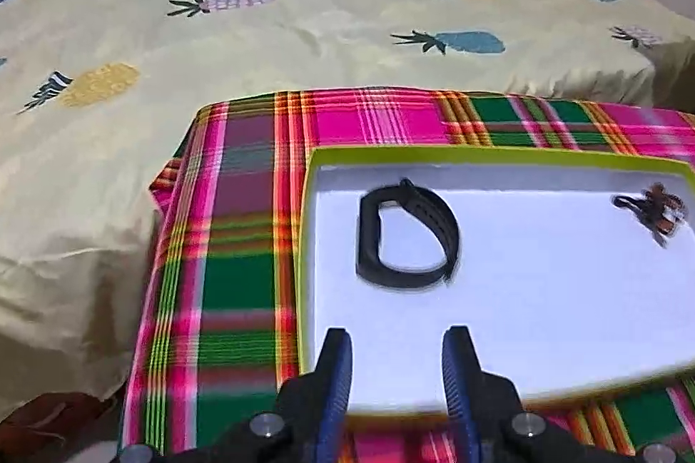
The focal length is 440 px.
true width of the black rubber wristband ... 0.054 metres.
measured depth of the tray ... 0.228 metres.
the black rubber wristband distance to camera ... 0.249 metres.
